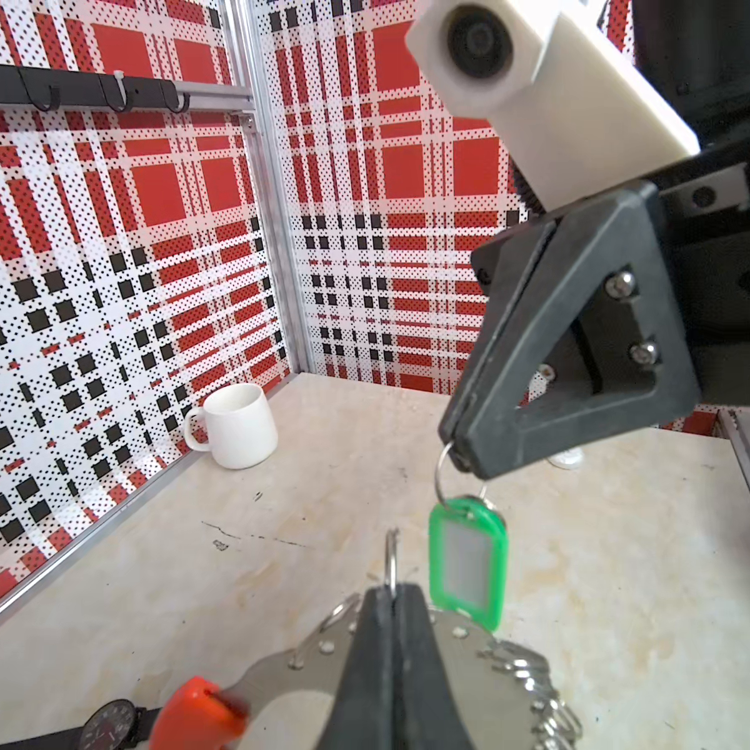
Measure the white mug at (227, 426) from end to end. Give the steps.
True span ≈ 11.1 cm
Edge pixels: (216, 391), (242, 468)
Apparent span = √((242 − 216)² + (468 − 391)²) = 81 px
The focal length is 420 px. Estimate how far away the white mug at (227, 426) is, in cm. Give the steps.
Depth = focal length × true span / apparent span = 420 × 11.1 / 81 = 57.6 cm
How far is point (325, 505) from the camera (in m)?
0.529
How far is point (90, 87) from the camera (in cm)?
45.4
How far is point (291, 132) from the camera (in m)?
0.711
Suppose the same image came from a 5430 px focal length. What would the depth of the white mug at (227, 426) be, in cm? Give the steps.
Depth = focal length × true span / apparent span = 5430 × 11.1 / 81 = 744.1 cm
